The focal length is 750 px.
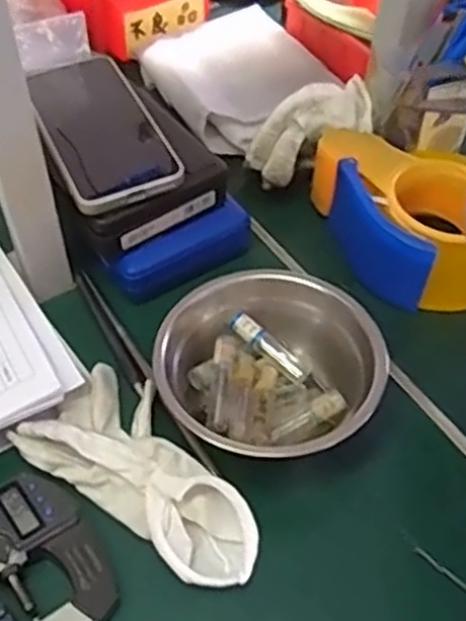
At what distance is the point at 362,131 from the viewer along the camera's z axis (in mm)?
556

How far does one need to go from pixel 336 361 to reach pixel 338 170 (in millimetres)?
157

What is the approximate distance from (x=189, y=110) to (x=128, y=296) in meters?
0.181

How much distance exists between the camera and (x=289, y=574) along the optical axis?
0.844 m

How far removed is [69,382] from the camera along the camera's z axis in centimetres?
44.5

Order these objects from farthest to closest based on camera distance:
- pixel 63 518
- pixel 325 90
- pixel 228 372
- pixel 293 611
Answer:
pixel 293 611
pixel 325 90
pixel 228 372
pixel 63 518

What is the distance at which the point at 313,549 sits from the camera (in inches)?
33.18

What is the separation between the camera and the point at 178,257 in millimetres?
516

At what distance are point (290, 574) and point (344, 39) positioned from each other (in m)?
0.561

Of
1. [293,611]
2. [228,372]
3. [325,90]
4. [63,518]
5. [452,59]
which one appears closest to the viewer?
[63,518]

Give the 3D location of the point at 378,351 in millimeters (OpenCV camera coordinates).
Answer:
(80, 22, 424)

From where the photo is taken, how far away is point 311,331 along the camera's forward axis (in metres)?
0.451

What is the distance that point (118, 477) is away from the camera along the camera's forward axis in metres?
0.420

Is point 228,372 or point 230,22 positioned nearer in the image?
point 228,372

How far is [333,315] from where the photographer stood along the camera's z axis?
0.443 m

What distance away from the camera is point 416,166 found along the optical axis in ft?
1.760

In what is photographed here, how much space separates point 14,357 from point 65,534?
119 millimetres

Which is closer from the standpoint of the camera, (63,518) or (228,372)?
(63,518)

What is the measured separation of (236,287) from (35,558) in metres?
0.196

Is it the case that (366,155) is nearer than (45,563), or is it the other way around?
(45,563)

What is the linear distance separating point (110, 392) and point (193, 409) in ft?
0.175

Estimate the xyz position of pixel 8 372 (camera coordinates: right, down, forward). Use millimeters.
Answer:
(-139, 38, 453)

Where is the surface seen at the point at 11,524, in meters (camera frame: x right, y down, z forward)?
(-0.120, 0.116, 0.396)
